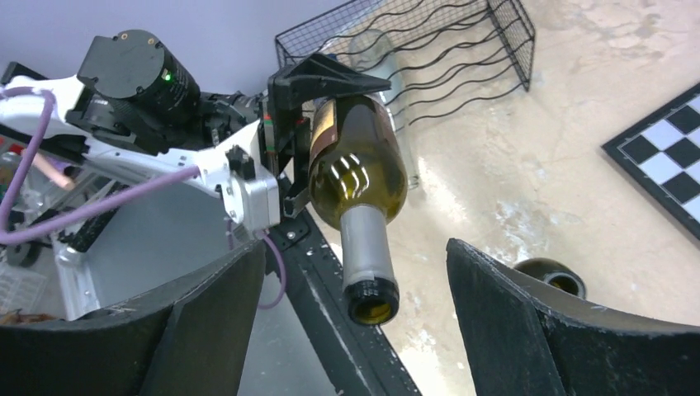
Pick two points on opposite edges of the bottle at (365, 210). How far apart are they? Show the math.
Actual size: about 5.9 cm
Edges: (316, 210), (399, 210)
Size in pixels = 399 - 316 = 83 px
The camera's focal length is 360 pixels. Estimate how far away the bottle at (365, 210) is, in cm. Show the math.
Distance = focal length * actual size / size in pixels = 360 * 5.9 / 83 = 25.6 cm
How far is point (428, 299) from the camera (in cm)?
55.7
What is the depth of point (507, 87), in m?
0.61
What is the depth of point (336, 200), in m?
0.24
